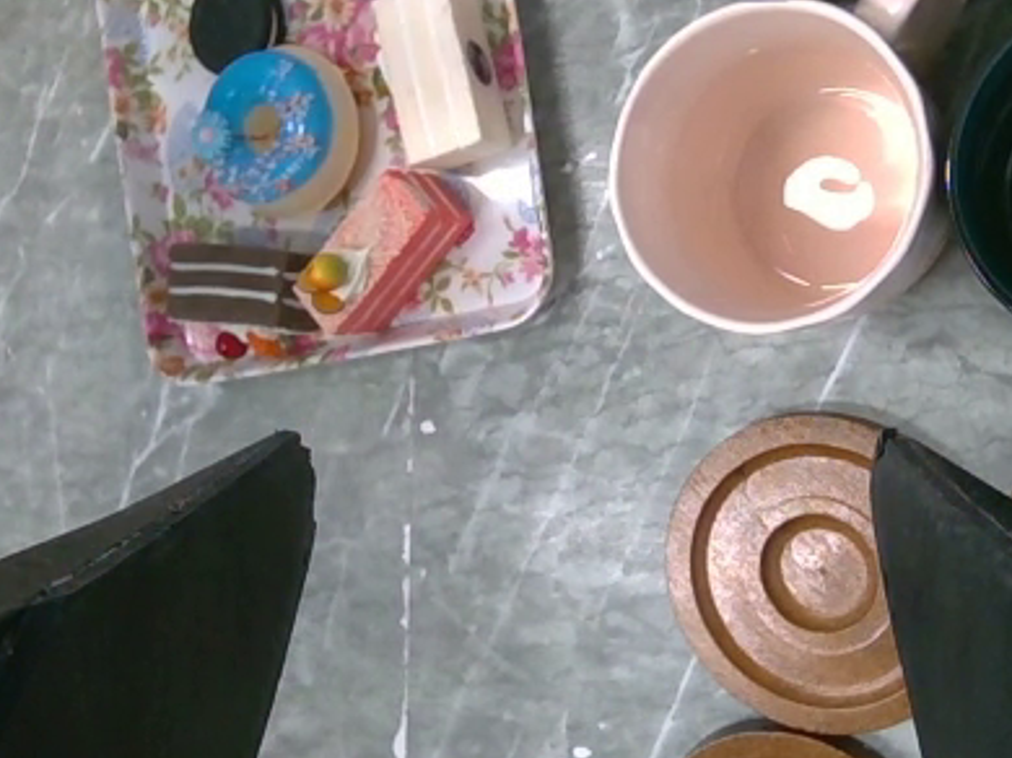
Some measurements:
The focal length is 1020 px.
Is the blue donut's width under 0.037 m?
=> no
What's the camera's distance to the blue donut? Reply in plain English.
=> In camera coordinates, the blue donut has a depth of 0.404 m.
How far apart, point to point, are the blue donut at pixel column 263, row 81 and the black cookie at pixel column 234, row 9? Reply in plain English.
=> The 3D distance between the blue donut at pixel column 263, row 81 and the black cookie at pixel column 234, row 9 comes to 0.052 m.
